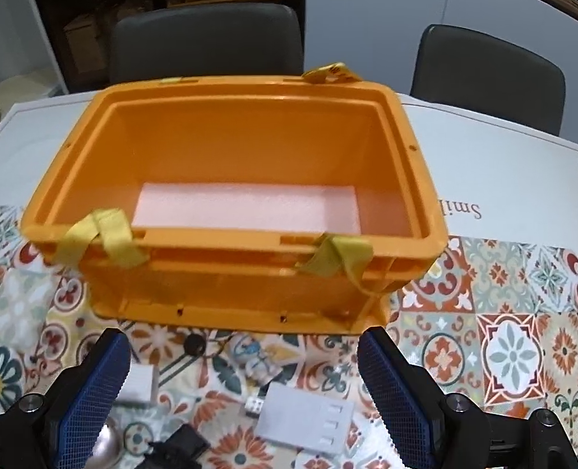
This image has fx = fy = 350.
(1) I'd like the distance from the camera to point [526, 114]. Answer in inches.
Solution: 22.2 in
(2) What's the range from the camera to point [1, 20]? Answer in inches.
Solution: 36.8 in
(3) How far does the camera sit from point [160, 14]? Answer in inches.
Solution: 21.0 in
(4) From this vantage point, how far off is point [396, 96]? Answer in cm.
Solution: 29.8 cm
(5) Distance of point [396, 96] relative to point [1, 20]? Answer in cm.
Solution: 175.9 cm
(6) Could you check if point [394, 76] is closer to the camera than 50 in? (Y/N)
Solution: Y
